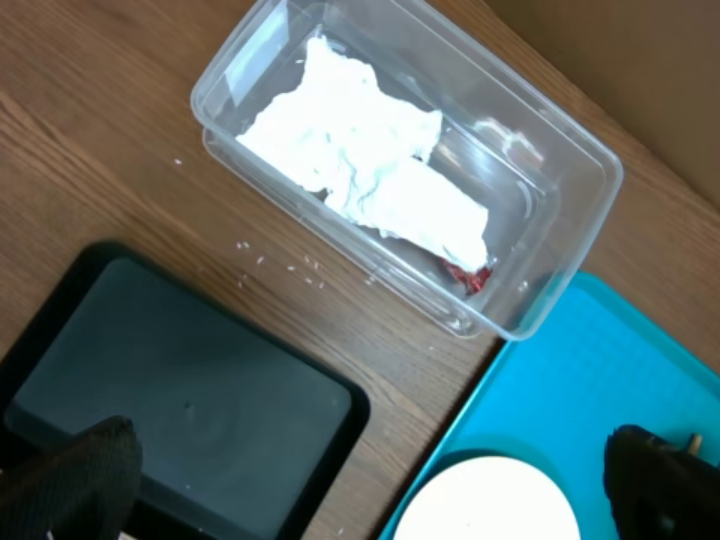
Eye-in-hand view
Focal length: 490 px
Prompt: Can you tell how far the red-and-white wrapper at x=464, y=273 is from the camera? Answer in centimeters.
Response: The camera sees the red-and-white wrapper at x=464, y=273 at a depth of 44.8 cm.

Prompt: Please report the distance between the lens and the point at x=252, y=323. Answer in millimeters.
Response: The depth of the point at x=252, y=323 is 442 mm.

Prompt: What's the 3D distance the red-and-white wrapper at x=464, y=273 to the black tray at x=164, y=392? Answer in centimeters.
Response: distance from the red-and-white wrapper at x=464, y=273 to the black tray at x=164, y=392 is roughly 28.4 cm

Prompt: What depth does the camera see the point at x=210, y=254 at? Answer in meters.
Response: From the viewpoint of this photo, the point at x=210, y=254 is 0.442 m away.

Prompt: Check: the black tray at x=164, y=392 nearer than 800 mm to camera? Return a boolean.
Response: true

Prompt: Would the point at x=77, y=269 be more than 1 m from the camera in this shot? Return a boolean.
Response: false

